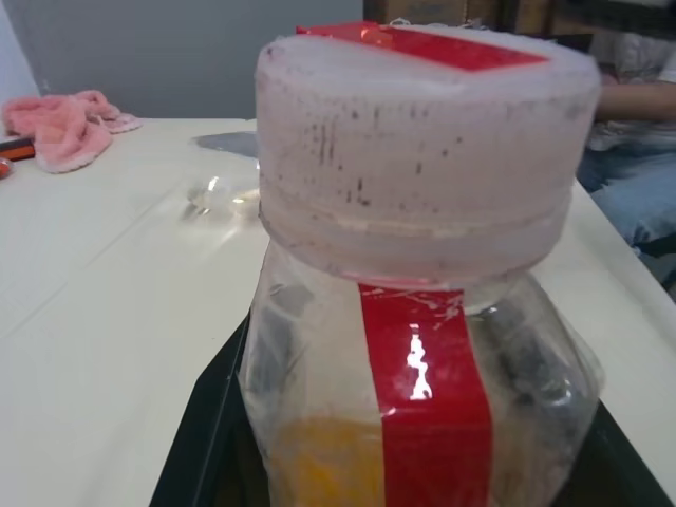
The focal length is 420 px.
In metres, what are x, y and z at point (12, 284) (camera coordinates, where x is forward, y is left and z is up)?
(0.298, 0.237, -0.020)

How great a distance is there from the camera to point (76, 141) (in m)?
0.522

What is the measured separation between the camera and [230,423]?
6.1cm

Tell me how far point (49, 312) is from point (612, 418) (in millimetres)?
313

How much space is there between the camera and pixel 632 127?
0.896 meters

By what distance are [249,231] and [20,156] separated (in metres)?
0.378

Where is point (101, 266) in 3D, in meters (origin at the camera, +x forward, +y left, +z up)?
(0.314, 0.180, -0.008)

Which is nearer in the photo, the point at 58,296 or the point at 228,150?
the point at 58,296

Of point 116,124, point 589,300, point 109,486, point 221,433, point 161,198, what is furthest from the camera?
point 116,124

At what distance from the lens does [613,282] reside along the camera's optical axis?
284 millimetres

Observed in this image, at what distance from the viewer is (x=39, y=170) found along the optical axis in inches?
19.31

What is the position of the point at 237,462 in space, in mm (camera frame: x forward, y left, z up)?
(60, 15, -30)

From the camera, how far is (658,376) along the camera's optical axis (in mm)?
217

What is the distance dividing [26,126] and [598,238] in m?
0.669

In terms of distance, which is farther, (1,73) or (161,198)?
(1,73)

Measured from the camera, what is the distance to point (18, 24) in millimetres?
683

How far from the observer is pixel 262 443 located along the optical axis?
0.211 ft

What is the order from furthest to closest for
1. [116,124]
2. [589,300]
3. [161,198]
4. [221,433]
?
[116,124]
[161,198]
[589,300]
[221,433]

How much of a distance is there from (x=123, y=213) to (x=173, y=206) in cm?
4.6

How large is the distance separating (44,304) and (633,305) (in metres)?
0.388

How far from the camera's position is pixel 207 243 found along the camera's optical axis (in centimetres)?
33.4

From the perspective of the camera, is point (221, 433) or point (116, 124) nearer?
point (221, 433)
